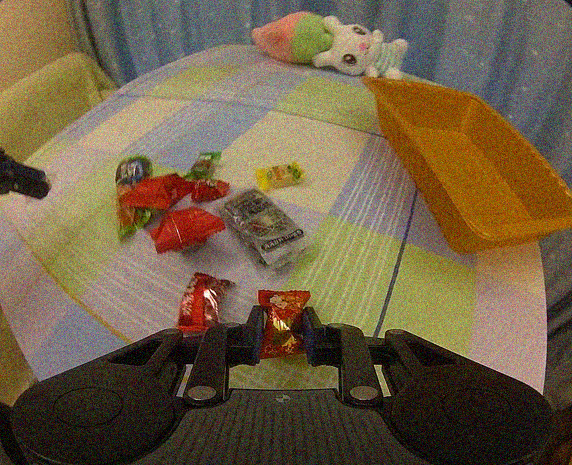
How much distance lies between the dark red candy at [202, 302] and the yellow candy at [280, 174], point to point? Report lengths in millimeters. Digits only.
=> 144
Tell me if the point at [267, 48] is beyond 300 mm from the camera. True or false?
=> True.
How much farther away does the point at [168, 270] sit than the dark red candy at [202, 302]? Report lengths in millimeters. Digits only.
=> 34
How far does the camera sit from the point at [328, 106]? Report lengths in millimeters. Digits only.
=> 390
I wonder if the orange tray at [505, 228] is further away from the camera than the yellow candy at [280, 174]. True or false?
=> False.
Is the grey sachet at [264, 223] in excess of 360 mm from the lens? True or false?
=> False.
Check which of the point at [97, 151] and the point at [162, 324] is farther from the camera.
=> point at [97, 151]
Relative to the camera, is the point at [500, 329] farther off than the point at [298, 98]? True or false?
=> False.
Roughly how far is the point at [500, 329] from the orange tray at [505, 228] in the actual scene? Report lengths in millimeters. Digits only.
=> 84
